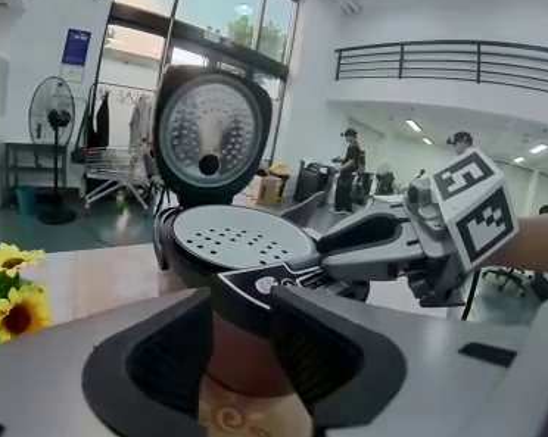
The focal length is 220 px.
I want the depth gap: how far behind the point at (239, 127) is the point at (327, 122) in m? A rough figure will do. Looks like 4.8 m.
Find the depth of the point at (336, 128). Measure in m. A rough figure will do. About 5.6 m.
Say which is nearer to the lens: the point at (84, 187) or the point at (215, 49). The point at (84, 187) is closer.
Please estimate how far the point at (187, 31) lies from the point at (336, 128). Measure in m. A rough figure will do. About 4.3 m, straight-line.
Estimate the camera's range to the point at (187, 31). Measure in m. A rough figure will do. About 2.5 m.
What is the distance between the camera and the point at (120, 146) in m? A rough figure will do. Maybe 2.5 m.
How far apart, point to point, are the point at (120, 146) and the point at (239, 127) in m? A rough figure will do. roughly 3.1 m
